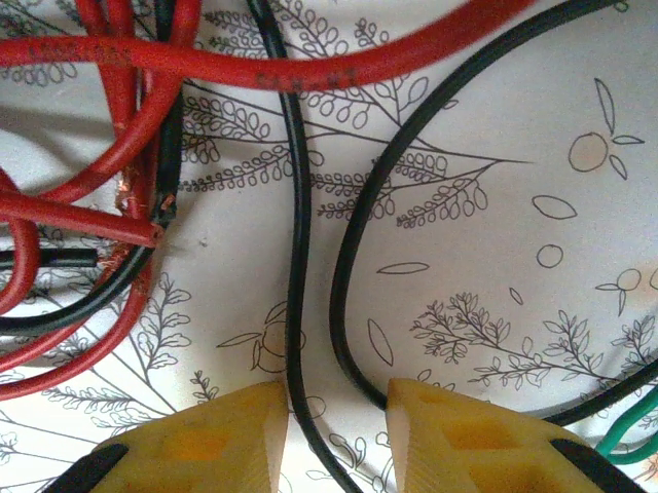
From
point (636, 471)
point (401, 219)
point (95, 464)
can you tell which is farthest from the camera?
point (636, 471)

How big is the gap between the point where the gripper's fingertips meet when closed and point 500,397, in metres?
0.042

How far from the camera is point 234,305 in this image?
0.268 feet

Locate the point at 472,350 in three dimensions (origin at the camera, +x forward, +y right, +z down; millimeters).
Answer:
(94, 33, 25)

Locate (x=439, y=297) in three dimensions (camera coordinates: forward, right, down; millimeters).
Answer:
(87, 23, 11)

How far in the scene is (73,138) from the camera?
6.6 centimetres

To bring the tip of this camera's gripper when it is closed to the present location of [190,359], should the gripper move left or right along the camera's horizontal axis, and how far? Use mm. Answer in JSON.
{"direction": "left", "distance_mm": 31}

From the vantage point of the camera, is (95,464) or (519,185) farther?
(519,185)

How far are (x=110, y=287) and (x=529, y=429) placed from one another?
0.244 feet

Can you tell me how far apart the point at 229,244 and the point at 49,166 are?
1.29 inches

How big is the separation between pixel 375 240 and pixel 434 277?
0.016m

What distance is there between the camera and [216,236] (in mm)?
76

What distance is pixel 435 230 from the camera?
0.081m

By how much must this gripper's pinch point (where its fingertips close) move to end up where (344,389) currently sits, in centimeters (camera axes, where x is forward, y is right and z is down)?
(0.0, 0.2, -0.2)

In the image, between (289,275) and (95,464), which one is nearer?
(95,464)

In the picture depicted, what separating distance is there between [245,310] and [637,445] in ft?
0.395

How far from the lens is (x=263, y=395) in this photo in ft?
0.264

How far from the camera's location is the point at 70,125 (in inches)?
2.58

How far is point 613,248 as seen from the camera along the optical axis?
0.292 ft

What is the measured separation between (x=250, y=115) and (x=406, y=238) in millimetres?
38

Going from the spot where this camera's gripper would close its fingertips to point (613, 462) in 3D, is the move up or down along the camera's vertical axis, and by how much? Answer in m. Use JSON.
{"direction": "down", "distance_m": 0.027}

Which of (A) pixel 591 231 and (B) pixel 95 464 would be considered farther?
(A) pixel 591 231

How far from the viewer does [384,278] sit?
3.31 inches

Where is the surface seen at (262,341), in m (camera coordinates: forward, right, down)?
(0.086, -0.015, 0.020)

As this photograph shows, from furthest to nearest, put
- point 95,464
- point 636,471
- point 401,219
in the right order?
point 636,471 > point 401,219 > point 95,464

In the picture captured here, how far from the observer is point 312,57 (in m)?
0.067

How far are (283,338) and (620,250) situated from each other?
0.078 m
